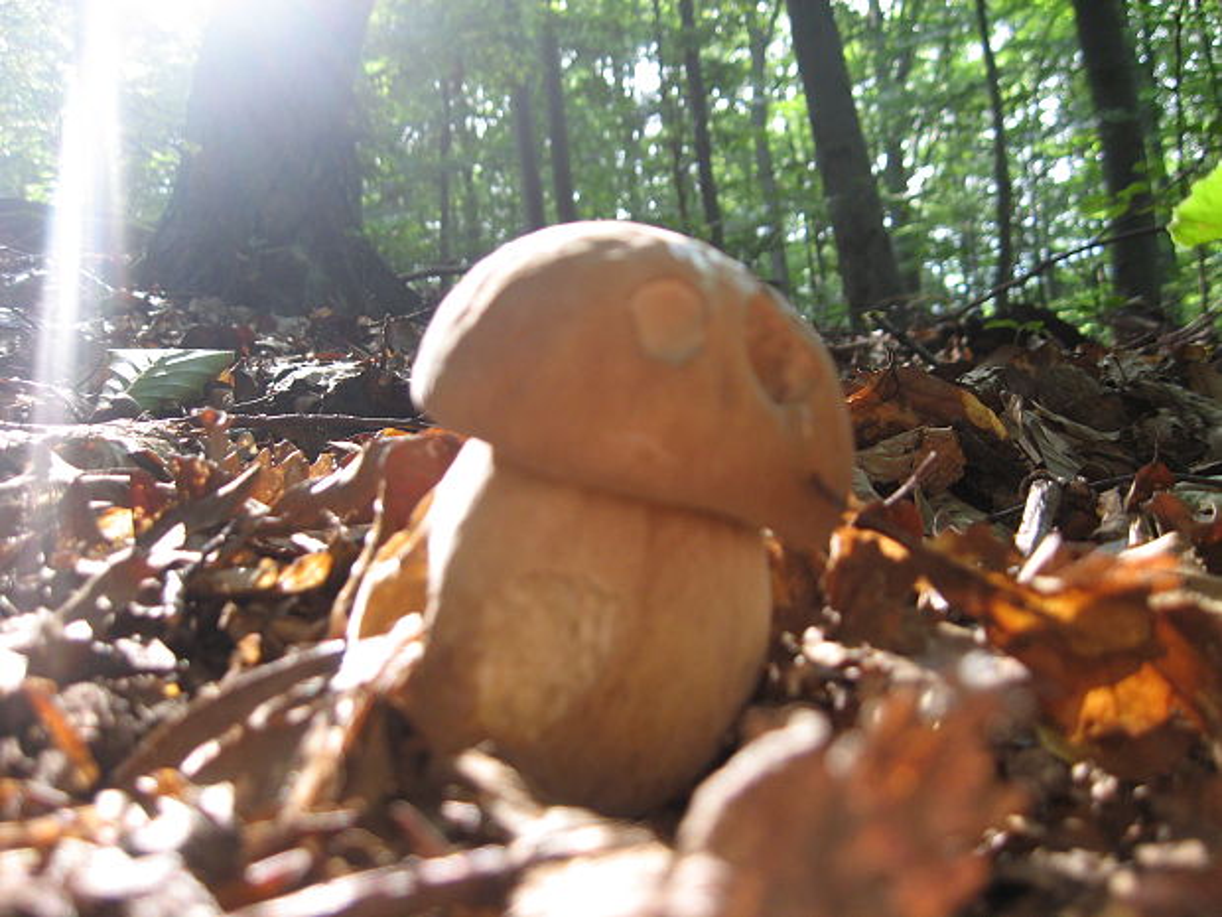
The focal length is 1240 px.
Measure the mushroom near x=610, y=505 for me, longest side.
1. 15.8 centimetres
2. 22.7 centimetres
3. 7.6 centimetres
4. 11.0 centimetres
4
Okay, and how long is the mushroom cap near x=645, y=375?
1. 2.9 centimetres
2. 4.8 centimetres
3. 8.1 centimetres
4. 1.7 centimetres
3
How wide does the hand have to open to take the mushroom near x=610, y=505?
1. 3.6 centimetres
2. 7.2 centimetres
2
